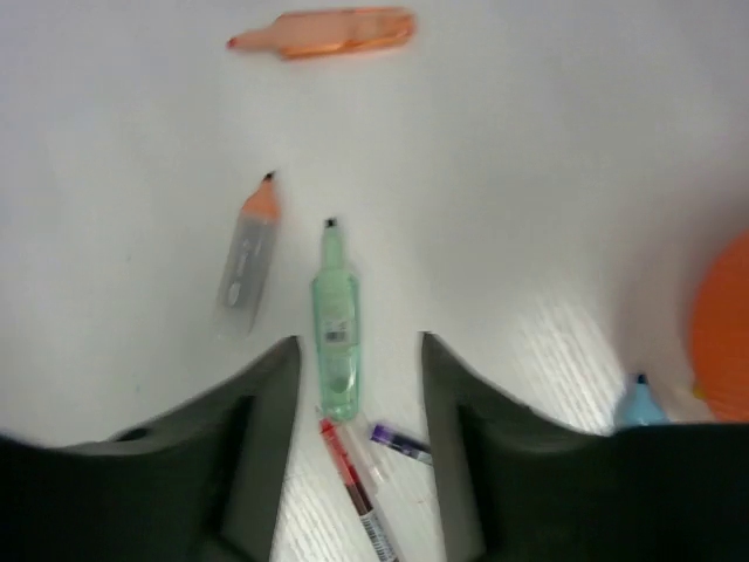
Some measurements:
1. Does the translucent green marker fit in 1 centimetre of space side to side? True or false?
false
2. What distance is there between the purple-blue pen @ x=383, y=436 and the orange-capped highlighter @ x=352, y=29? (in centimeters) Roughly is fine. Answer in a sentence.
The real-world distance between the purple-blue pen @ x=383, y=436 and the orange-capped highlighter @ x=352, y=29 is approximately 24 centimetres.
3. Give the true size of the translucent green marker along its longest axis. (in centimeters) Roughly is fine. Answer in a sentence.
The actual length of the translucent green marker is close to 12 centimetres.
